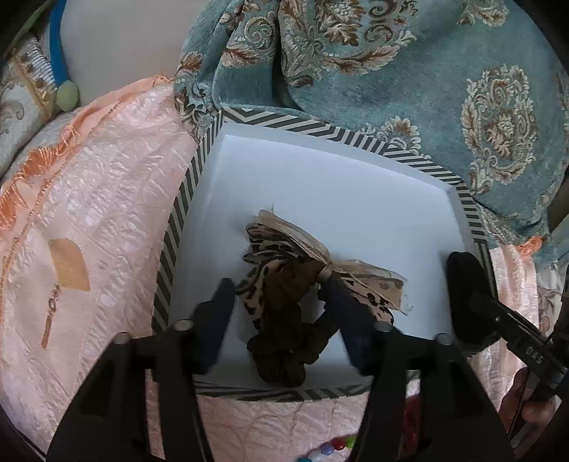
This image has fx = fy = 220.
distance from camera to the pink bedspread @ [100, 213] - 14.8 cm
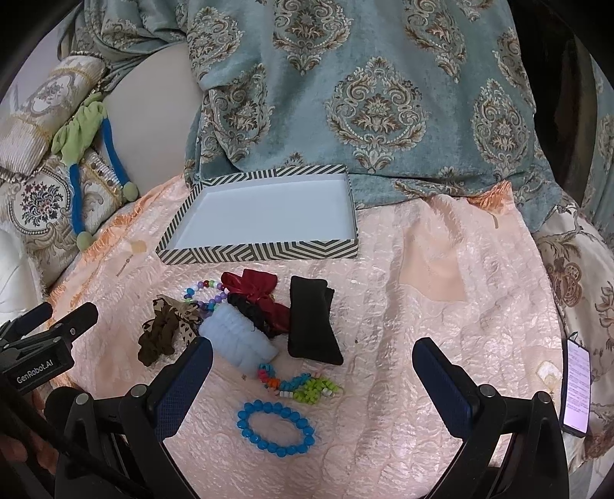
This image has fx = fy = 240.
distance from camera to pixel [266, 379] - 20.2 cm
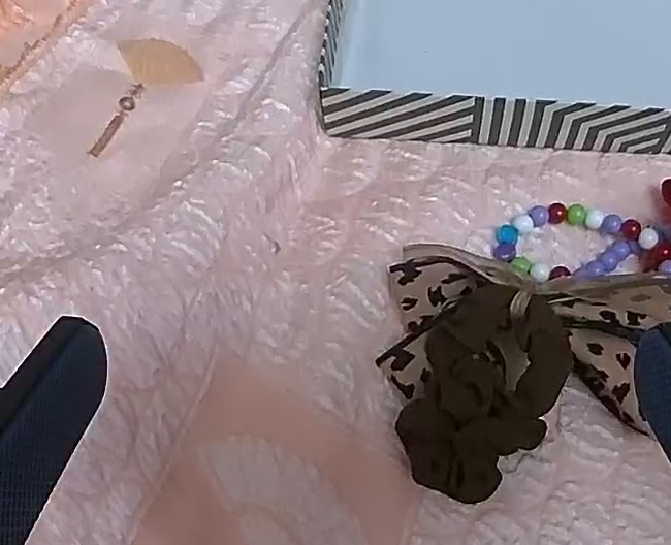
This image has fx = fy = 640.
distance from camera to the striped box @ [596, 132] - 30.0 cm
